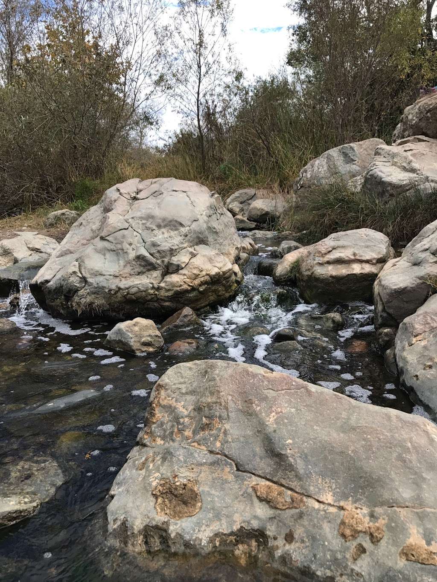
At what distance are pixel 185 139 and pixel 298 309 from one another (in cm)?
880

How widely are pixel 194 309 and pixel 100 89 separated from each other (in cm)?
774

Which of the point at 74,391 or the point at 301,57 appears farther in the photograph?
the point at 301,57

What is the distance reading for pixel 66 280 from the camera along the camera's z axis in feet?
15.3

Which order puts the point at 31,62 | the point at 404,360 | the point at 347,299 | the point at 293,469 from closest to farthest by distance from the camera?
the point at 293,469, the point at 404,360, the point at 347,299, the point at 31,62

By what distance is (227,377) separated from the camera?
209cm

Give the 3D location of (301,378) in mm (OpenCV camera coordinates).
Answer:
(635, 673, 3271)

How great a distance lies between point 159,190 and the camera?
559 cm

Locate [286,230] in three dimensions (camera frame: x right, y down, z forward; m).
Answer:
(1.30, -1.16, 8.17)

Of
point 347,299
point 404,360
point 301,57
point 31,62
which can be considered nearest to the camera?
point 404,360

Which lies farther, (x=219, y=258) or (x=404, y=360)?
(x=219, y=258)

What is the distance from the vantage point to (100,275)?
467 cm

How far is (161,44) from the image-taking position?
10.9 m

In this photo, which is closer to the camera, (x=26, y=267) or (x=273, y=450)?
(x=273, y=450)

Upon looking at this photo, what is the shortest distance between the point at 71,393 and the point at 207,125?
33.8 ft

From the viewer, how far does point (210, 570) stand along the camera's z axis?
151 cm

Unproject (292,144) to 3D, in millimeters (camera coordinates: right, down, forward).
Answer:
(1757, -3504, 10156)

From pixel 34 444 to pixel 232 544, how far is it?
4.61 feet

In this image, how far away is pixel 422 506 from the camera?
1.52 m

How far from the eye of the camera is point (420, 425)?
71.3 inches

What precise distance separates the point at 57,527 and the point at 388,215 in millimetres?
5674

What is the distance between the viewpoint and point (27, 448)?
238 centimetres

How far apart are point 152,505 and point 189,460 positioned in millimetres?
226
